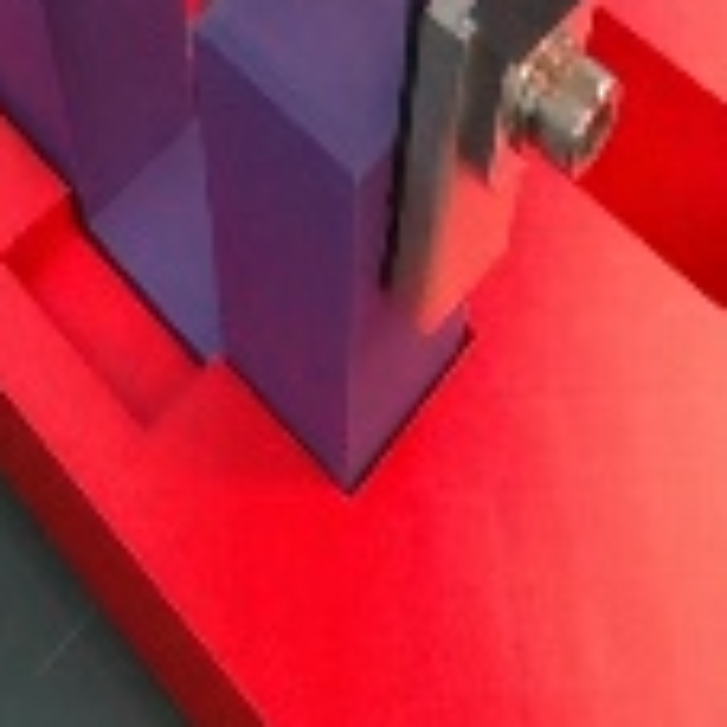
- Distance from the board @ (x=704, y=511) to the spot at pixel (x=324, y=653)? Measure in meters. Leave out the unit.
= 0.065
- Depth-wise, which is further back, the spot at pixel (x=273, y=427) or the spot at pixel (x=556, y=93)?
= spot at pixel (x=273, y=427)
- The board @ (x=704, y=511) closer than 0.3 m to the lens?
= yes
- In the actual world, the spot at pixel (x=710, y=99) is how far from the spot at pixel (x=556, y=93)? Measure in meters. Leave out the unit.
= 0.105
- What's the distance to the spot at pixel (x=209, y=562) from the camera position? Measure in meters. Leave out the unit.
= 0.160
